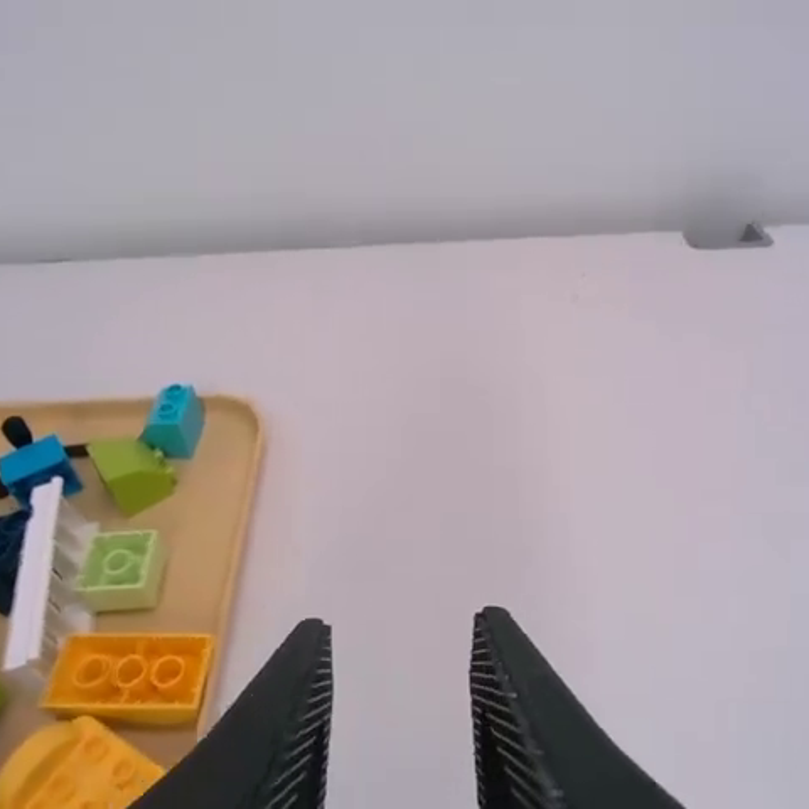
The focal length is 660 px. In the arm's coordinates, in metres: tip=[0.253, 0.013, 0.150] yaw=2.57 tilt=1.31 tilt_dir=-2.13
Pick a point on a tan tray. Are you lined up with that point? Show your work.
Tan tray: pixel (211, 506)
Spot straight below the gripper: below the image
Error right in the image ~ -0.115 m
Error up in the image ~ 0.186 m
Image right, in the arm's axes = (cos(yaw), sin(yaw)) = (cos(2.57), sin(2.57)) = (-0.841, 0.541)
Image up, in the arm's axes = (-sin(yaw), cos(yaw)) = (-0.541, -0.841)
Move = error right * image right + error up * image up = -0.115 * (-0.841, 0.541) + 0.186 * (-0.541, -0.841) = (-0.004, -0.219) m
Goal = tip + move = (0.253, 0.013) + (-0.004, -0.219) = (0.249, -0.206) m
Distance to move = sqrt((-0.004)**2 + (-0.219)**2) = 0.219 m
Lined up (within 0.02 m)? 0.219 >= 0.02, so no
